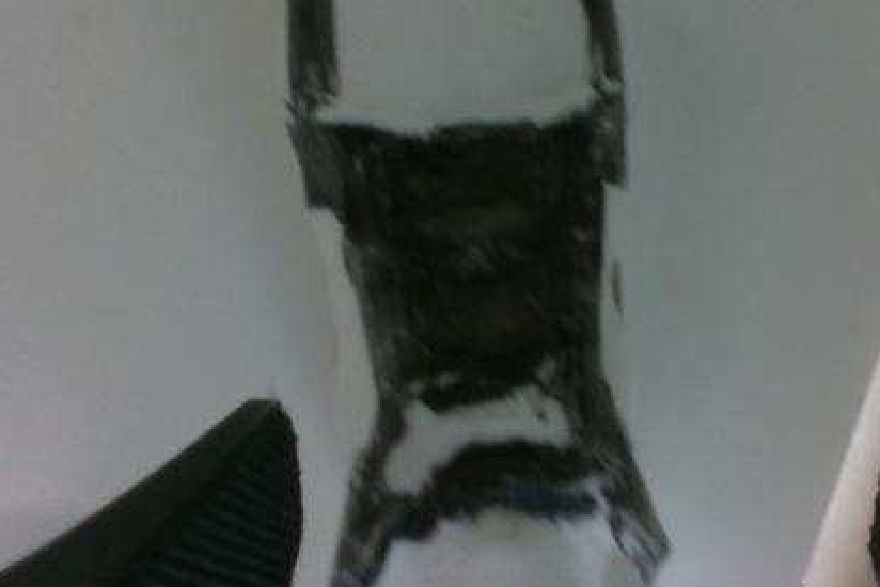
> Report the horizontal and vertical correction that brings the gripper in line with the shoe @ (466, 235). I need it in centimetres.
1.6 cm left / 2.4 cm up
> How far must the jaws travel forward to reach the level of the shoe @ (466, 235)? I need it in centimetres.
Roughly 2.0 cm
